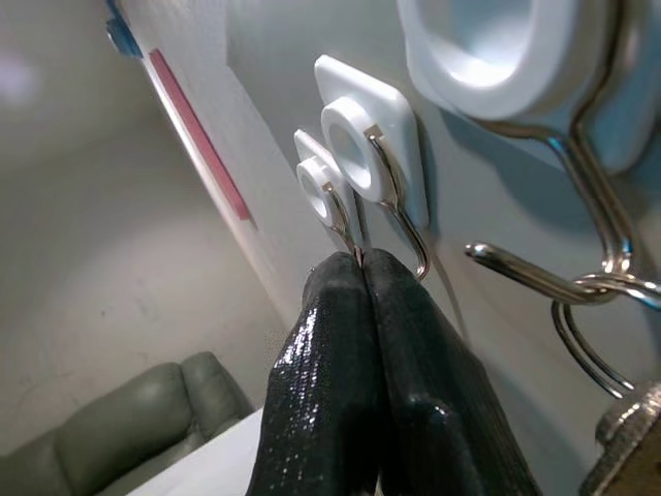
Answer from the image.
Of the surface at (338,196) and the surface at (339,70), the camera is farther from the surface at (338,196).
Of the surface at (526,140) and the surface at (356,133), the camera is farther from the surface at (356,133).
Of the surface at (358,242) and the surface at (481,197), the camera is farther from the surface at (358,242).
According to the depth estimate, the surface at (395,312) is 6.9 centimetres from the camera.
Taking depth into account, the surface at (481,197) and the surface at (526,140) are 2.4 centimetres apart.
